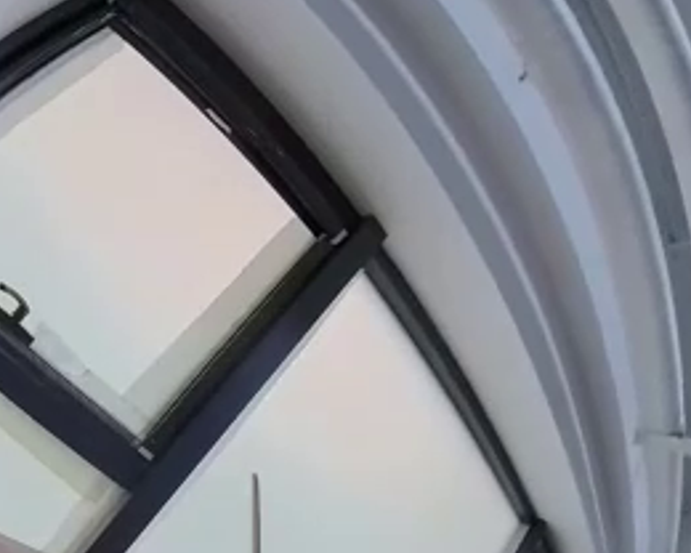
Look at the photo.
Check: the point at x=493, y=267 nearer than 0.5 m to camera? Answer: no
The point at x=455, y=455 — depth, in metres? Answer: 1.392
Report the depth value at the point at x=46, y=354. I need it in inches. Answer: 25.9
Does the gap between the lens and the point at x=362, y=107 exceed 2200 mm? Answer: no
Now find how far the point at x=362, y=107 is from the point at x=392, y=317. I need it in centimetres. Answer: 60.5
